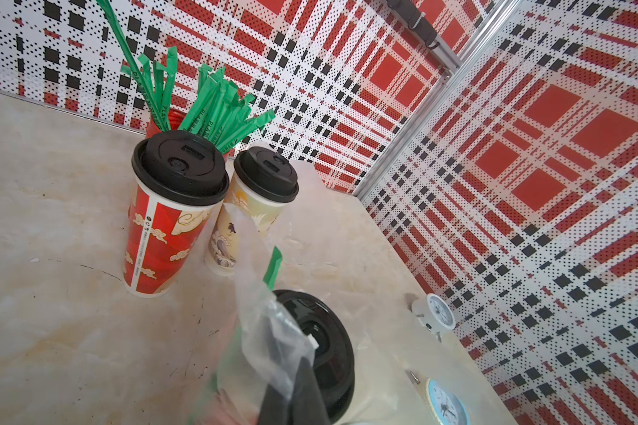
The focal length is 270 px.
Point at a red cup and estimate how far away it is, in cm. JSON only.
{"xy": [179, 163], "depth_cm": 23.6}
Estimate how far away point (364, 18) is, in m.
0.60
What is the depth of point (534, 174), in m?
0.61
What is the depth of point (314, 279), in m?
0.51
